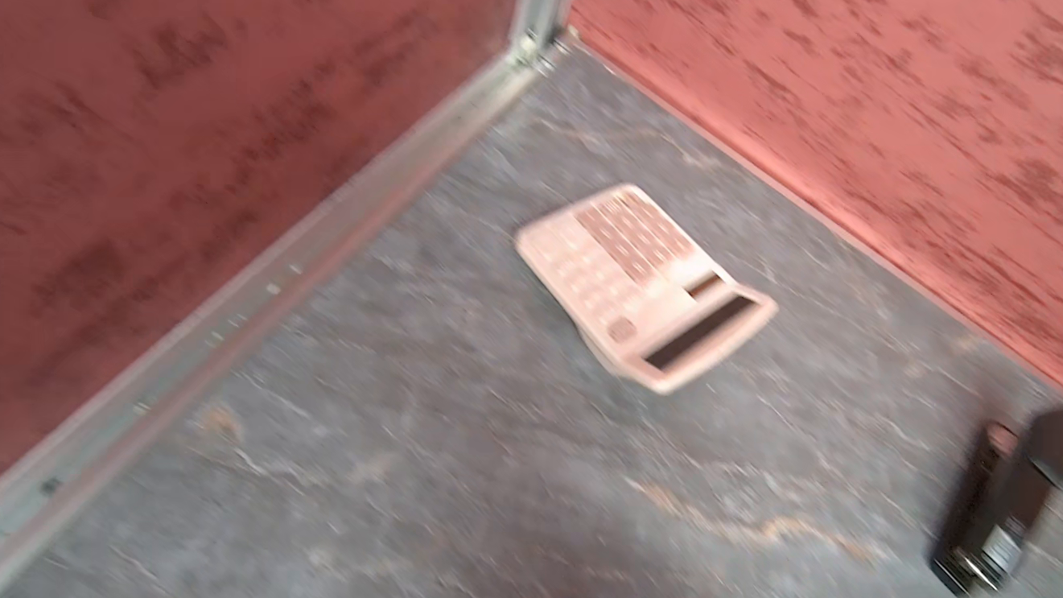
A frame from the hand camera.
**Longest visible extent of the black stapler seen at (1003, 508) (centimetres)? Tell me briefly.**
Probably 14.7 centimetres.

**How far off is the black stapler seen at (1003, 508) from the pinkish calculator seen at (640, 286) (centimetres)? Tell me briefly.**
Roughly 26.8 centimetres.

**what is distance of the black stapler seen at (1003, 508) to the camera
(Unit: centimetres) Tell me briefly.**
Close to 34.8 centimetres.

